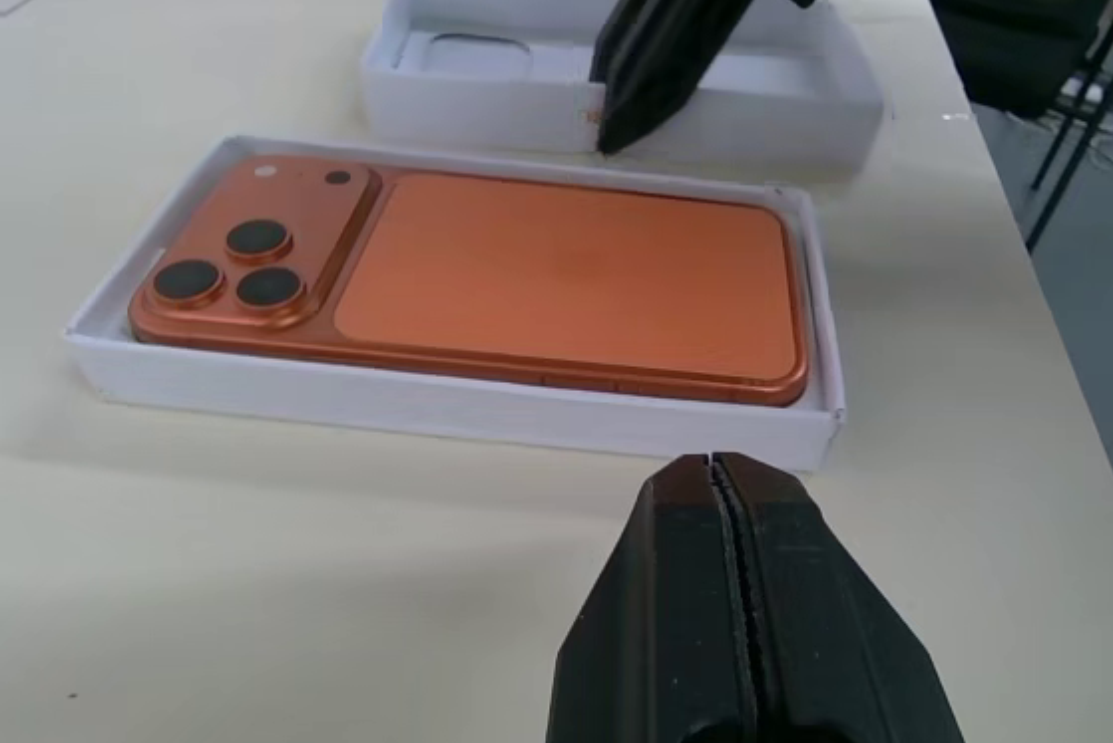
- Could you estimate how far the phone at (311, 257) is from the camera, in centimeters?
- About 19.3cm.
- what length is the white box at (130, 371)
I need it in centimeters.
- About 17.8cm.
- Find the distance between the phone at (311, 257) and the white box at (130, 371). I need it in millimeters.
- About 49mm.
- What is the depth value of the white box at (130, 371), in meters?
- About 0.184m.
